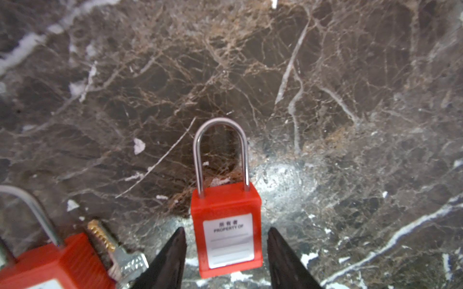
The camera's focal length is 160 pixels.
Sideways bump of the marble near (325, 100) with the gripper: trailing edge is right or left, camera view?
left
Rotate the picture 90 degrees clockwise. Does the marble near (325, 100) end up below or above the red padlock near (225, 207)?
below
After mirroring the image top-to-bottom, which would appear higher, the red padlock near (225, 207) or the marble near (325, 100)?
the red padlock
